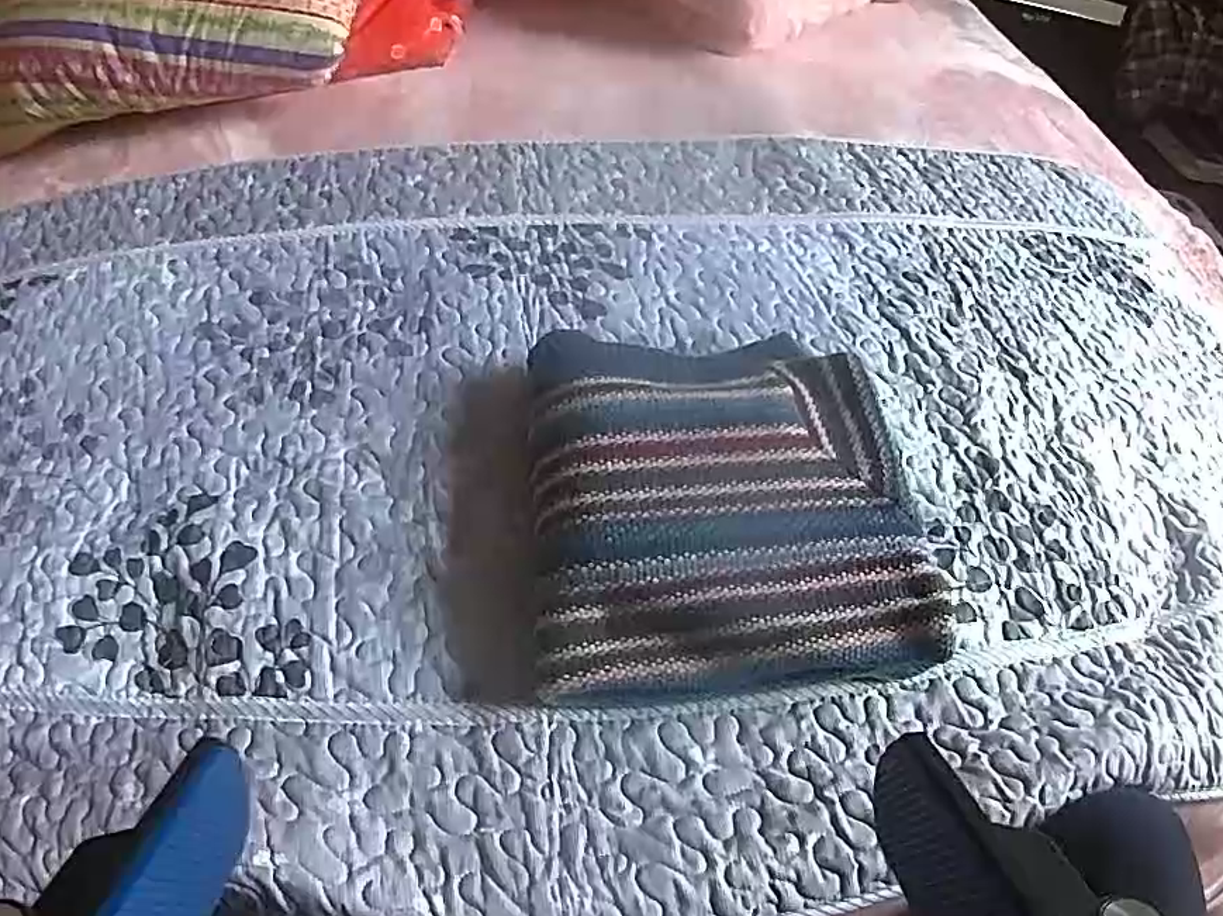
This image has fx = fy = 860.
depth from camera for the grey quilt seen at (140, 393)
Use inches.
Roughly 26 in.

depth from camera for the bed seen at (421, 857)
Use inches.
Roughly 17 in.

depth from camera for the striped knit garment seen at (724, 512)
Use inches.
Roughly 21 in.

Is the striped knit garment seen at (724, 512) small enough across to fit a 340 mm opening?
yes

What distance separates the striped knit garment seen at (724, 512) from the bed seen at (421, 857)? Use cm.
I'd say 27 cm.

